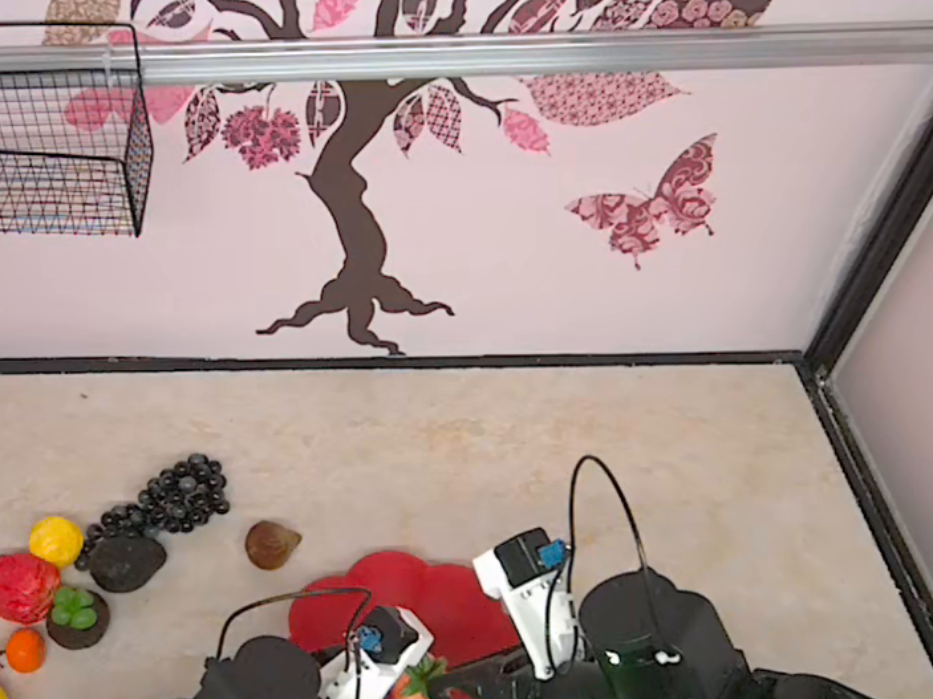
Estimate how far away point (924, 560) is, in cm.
109.6
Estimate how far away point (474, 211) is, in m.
1.14
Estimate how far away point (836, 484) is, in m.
1.12
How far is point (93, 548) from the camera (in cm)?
102.8
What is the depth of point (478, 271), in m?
1.20
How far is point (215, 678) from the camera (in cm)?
58.3
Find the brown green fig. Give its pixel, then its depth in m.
(267, 544), 1.016 m
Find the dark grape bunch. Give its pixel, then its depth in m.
(191, 494), 1.058 m
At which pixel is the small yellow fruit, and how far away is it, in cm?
(57, 539), 101.1 cm
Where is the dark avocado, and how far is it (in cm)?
(122, 564), 98.5 cm
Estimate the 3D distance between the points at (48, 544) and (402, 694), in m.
0.46
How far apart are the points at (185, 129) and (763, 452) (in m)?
0.77
